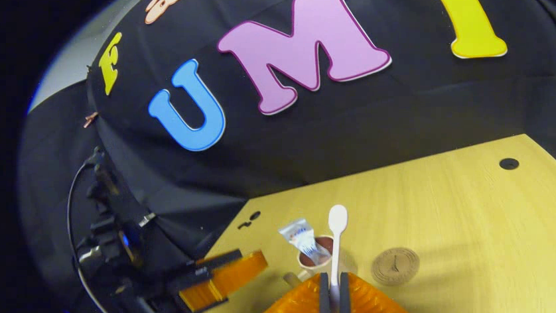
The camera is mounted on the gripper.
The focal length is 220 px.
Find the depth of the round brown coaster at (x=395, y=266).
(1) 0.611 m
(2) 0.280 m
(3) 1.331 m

2

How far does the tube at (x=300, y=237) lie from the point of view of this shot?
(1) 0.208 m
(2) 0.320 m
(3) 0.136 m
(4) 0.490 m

2

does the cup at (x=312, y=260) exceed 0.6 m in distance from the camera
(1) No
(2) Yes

1

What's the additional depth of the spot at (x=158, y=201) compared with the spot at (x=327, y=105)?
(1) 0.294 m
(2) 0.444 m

2

